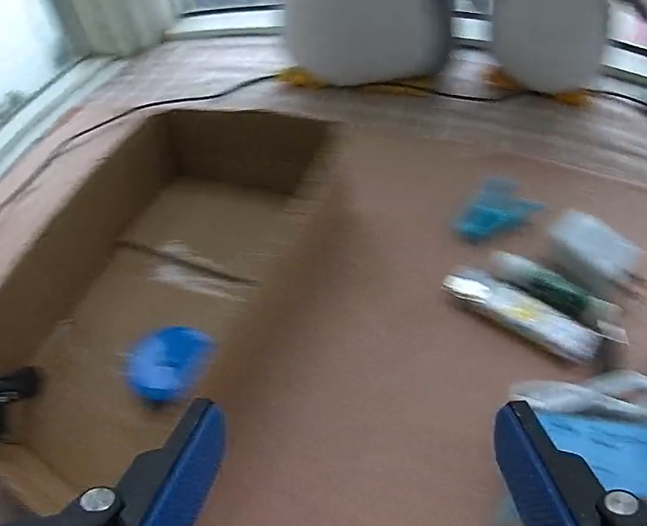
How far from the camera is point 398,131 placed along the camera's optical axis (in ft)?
1.228

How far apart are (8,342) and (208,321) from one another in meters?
0.142

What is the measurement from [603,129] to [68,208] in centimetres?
42.4

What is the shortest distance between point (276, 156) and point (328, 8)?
159mm

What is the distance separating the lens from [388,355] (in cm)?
24.7

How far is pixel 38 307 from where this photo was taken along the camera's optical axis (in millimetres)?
277

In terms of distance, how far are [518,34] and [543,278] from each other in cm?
22.7

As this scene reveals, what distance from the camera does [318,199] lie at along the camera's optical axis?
0.815 feet

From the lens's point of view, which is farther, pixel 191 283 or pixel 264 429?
pixel 191 283

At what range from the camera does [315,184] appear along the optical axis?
0.244 m

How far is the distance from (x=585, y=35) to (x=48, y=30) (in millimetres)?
658

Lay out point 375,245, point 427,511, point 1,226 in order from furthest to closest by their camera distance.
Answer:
point 1,226, point 375,245, point 427,511

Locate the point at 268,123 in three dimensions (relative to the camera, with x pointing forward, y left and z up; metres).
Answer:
(0.300, 0.037, 0.092)

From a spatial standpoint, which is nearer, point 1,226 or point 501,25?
point 501,25

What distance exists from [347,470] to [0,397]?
18.9cm

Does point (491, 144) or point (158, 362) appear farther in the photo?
point (491, 144)

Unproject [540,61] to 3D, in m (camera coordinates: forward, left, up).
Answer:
(0.345, -0.182, 0.176)

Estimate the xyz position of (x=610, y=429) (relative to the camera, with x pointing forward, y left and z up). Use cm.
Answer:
(18.0, -13.3, -7.7)

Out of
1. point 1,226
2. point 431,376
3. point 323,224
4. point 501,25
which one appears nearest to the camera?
point 431,376

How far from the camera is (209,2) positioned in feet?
1.932

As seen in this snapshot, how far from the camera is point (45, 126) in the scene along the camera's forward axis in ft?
1.713

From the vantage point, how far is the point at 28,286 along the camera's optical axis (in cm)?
26.8

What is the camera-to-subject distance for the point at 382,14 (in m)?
0.356
